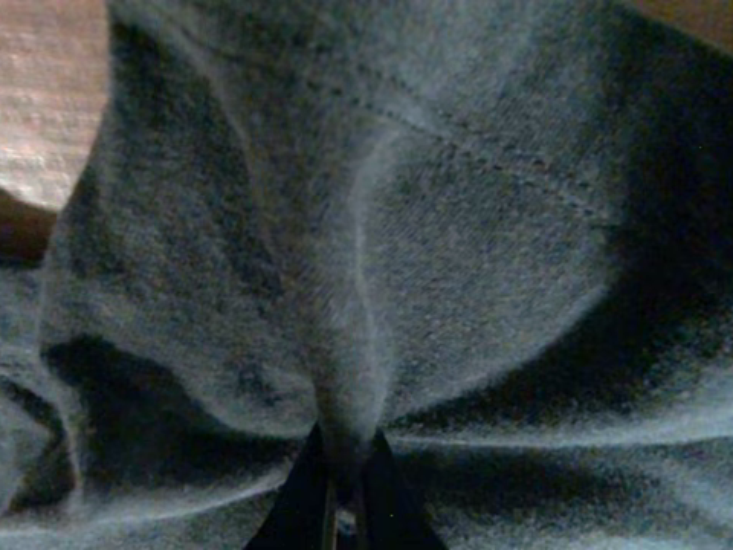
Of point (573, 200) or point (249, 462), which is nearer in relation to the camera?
point (573, 200)

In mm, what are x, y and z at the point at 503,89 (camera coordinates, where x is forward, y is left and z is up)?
(73, -20, 27)

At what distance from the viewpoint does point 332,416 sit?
0.305ft

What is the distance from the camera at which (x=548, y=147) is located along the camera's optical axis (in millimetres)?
78

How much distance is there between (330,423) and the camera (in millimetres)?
92

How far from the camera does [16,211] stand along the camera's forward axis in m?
0.074

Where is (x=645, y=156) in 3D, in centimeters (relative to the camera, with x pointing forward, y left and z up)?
(8.2, -4.6, 1.9)

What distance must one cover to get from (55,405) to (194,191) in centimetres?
5.3

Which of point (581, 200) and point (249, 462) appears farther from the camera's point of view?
point (249, 462)

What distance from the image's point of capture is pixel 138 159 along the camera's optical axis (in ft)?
0.236

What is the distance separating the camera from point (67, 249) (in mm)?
77

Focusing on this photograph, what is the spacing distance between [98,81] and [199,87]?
0.54 inches

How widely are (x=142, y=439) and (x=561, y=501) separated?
10.0 cm

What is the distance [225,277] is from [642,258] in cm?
7.5

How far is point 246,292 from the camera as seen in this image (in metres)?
0.084

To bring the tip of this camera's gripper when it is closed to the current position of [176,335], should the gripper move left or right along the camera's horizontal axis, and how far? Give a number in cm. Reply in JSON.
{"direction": "left", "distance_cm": 3.0}

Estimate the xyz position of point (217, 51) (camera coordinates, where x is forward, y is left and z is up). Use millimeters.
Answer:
(64, 19, 29)

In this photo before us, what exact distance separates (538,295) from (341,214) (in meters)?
0.040

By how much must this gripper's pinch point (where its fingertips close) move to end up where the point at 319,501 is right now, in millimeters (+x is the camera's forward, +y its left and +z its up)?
(-30, 2, 4)

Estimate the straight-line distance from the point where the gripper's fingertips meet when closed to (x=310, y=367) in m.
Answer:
0.019

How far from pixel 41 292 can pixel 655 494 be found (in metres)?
0.146

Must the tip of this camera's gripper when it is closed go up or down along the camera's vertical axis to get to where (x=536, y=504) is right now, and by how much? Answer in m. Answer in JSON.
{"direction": "down", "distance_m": 0.023}

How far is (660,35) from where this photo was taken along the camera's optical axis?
74 mm

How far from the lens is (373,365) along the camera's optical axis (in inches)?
3.67
